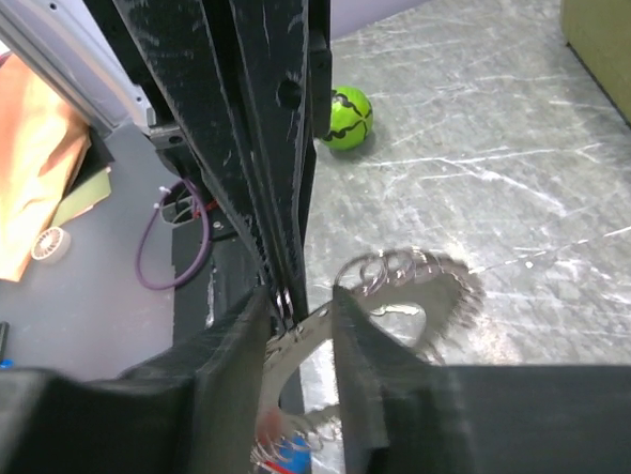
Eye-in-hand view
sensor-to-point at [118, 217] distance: 674 mm
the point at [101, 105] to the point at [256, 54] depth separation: 681 mm
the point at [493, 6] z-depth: 649 mm
